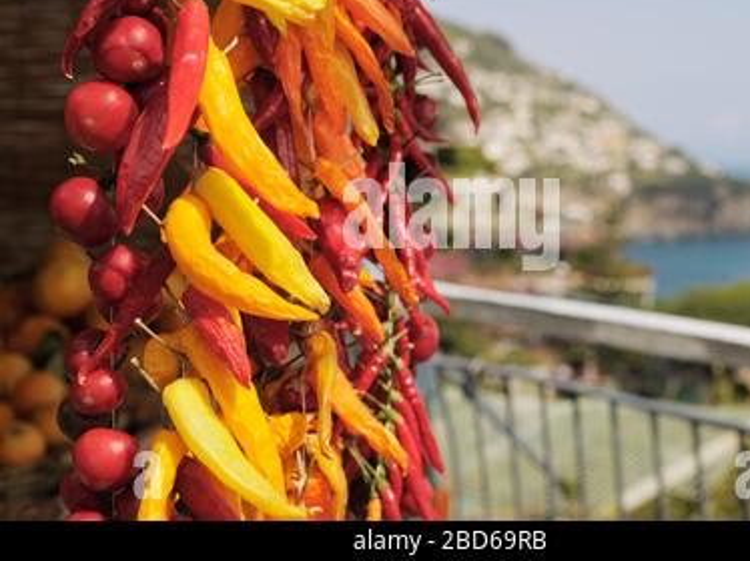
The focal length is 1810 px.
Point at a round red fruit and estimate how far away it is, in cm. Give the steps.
Position in the image: (101, 117)
Endpoints: (67, 99), (129, 131)
Span in the image = sqrt((129 - 67)**2 + (131 - 99)**2) = 70 px
Actual span ~ 3.7 cm
Depth = focal length * actual span / span in the image = 1810 * 3.7 / 70 = 95.7 cm
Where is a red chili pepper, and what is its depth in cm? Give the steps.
Position in the image: (143, 161)
Endpoints: (125, 233), (163, 85)
Span in the image = sqrt((163 - 125)**2 + (233 - 85)**2) = 153 px
Actual span ~ 8.0 cm
Depth = focal length * actual span / span in the image = 1810 * 8.0 / 153 = 94.6 cm
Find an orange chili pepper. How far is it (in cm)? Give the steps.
Position in the image: (293, 93)
Endpoints: (289, 27), (305, 165)
Span in the image = sqrt((305 - 289)**2 + (165 - 27)**2) = 139 px
Actual span ~ 7.9 cm
Depth = focal length * actual span / span in the image = 1810 * 7.9 / 139 = 102.9 cm
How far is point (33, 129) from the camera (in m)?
1.538
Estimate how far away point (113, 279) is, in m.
0.974
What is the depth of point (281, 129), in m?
1.052
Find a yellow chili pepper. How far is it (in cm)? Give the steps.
Position in the image: (245, 139)
Endpoints: (207, 53), (301, 215)
Span in the image = sqrt((301 - 207)**2 + (215 - 53)**2) = 187 px
Actual span ~ 10.1 cm
Depth = focal length * actual span / span in the image = 1810 * 10.1 / 187 = 97.8 cm
